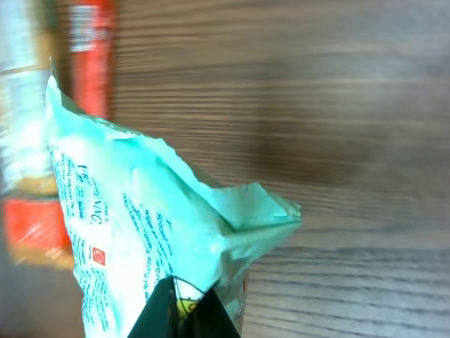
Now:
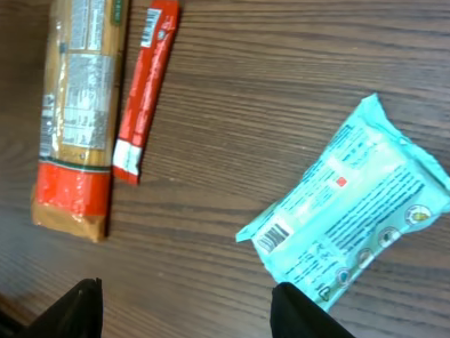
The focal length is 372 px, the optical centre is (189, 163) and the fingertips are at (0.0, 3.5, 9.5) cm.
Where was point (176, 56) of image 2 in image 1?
[121, 54]
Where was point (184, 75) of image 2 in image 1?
[134, 75]
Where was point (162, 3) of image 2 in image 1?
out of view
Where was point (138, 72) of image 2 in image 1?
[84, 81]
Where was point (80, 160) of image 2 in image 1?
[41, 190]
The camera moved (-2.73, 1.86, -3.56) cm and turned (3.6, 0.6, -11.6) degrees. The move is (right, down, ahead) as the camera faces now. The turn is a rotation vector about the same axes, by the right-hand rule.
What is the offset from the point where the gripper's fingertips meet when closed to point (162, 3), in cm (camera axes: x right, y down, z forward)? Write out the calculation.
In image 1: out of view, so can't triangulate
Depth ≈ 30.5 cm
Right of the camera = (x - centre x) × depth / focal length = (162 - 189) × 30.5 / 372 = -2.2 cm
Down from the camera = (y - centre y) × depth / focal length = (3 - 163) × 30.5 / 372 = -13.1 cm
From the fingertips = (right, down, depth) - fingertips = (-2.2, -13.1, 30.5) - (0.0, 3.5, 9.5) = (-2.2, -16.6, 21.0) cm
Would closing now pinch that exact spot? no
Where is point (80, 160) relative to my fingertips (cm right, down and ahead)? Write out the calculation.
In image 1: (41, 190)
Lens distortion: small
Corrected for the turn = (41, 190) rotated by (-3.6, -0.6, 11.6) degrees = (31, 183)
Disparity in x = 31 - 80 = -49 px
Pixels from centre = 31 - 189 = -158 px
Depth = (focal length × move right - pixels from centre × move ahead) / disparity = (372 × (-2.73) - (-158) × (-3.56)) / (-49) = (-1015.56 - 562.48) / (-49) = -1578.04 / (-49) = 32.2 cm
Right of the camera = (x - centre x) × depth / focal length = (80 - 189) × 32.2 / 372 = -9.4 cm
Down from the camera = (y - centre y) × depth / focal length = (160 - 163) × 32.2 / 372 = -0.3 cm
From the fingertips = (right, down, depth) - fingertips = (-9.4, -0.3, 32.2) - (0.0, 3.5, 9.5) = (-9.4, -3.8, 22.7) cm
Would closing now pinch that exact spot? no
